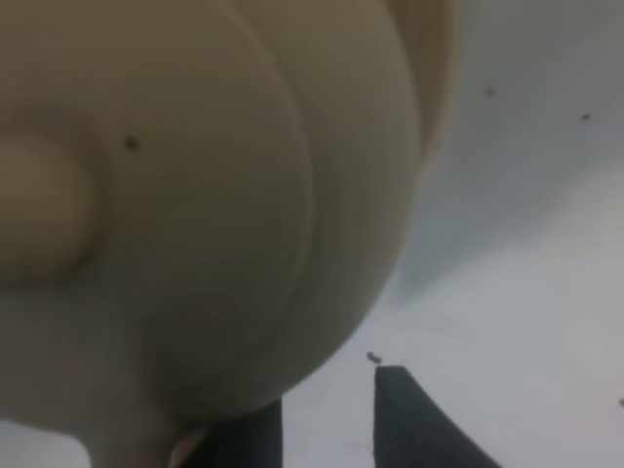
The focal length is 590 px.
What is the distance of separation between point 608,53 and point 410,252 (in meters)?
0.060

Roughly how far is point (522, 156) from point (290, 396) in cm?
8.7

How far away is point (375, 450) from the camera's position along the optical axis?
0.122 m

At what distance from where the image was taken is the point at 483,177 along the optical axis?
0.136 meters

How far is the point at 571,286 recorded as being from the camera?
149mm

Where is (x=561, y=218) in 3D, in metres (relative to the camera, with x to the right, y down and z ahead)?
(0.058, -0.005, 0.141)

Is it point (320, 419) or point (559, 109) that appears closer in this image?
point (559, 109)

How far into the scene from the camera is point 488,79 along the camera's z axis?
0.127m

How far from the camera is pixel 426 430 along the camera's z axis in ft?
0.303

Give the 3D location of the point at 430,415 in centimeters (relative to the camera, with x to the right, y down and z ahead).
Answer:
(1.8, 2.9, 9.7)

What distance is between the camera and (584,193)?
138mm

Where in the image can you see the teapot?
(245, 194)

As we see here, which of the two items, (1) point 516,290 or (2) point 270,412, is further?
(1) point 516,290

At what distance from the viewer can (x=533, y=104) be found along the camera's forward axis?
129 millimetres

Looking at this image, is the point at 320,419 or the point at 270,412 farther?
the point at 320,419

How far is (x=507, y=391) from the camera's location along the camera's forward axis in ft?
0.535

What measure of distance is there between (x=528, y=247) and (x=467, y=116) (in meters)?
0.037

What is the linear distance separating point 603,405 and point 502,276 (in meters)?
0.052
